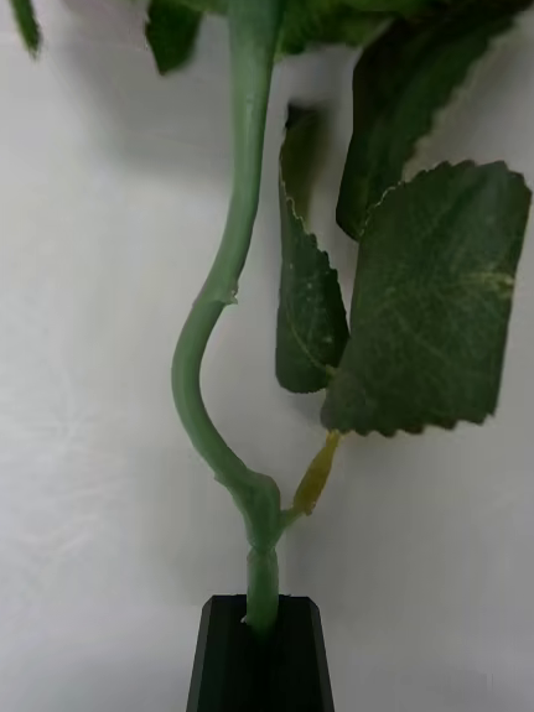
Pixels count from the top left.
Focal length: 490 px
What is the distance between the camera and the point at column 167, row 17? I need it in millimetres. About 94 millimetres from the camera.
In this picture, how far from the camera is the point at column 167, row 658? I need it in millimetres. It's roughly 121 millimetres from the lens.
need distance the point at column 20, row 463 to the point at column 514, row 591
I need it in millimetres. That's roughly 124 millimetres.
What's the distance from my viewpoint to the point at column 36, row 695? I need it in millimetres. Somewhere near 122 millimetres.
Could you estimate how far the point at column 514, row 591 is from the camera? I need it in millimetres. It's 118 millimetres away.
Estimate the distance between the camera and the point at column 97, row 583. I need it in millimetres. Its depth is about 118 millimetres.
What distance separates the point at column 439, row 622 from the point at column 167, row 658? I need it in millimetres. Around 69 millimetres.
